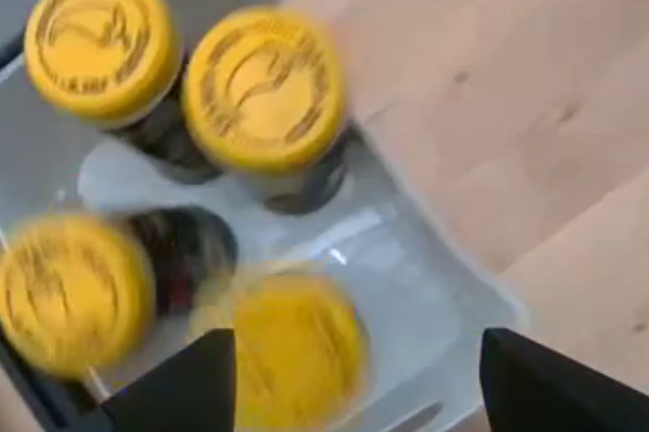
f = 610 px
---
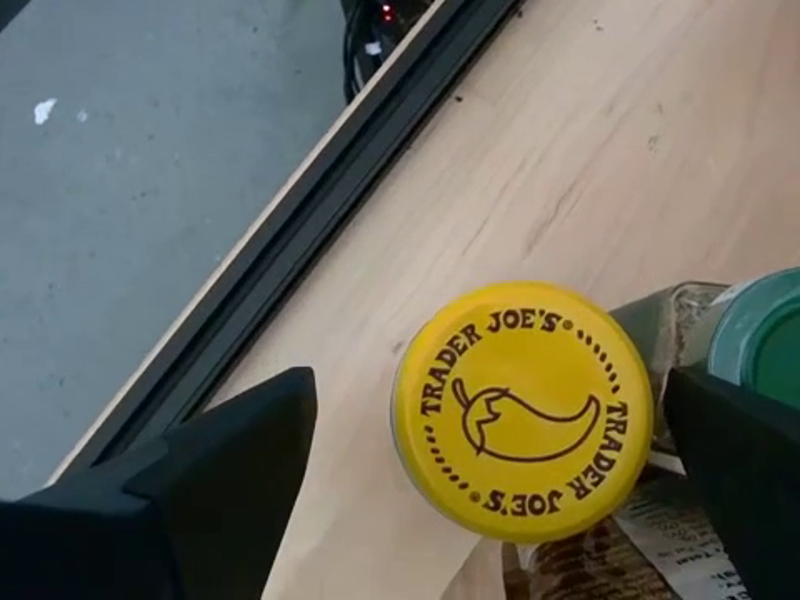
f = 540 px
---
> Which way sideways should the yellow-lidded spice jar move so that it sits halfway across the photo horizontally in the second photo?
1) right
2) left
2
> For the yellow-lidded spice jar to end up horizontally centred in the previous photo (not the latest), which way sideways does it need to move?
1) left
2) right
2
